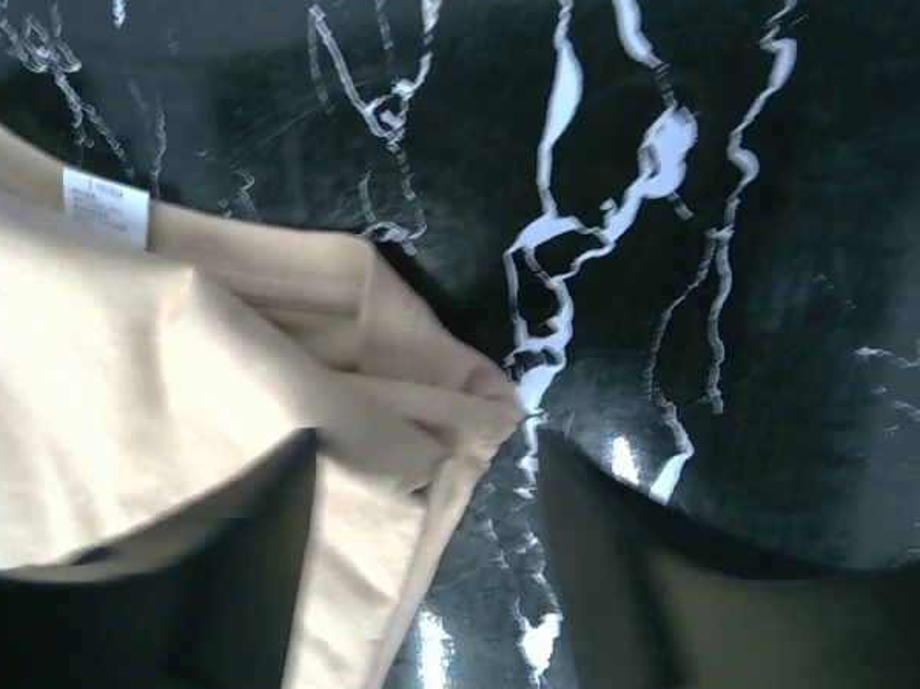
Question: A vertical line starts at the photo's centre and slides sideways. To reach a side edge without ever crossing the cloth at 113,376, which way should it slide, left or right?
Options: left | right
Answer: right

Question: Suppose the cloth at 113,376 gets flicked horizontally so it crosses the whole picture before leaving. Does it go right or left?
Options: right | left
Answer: right

